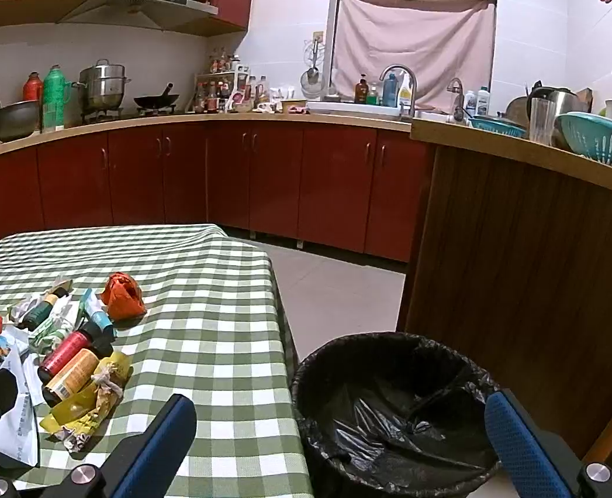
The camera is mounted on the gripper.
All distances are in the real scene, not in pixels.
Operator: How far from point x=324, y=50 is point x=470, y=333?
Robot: 7.2 feet
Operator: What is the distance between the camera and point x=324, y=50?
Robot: 7.2 feet
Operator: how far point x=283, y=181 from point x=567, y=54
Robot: 6.2 feet
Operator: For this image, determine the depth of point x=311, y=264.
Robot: 6.3 feet
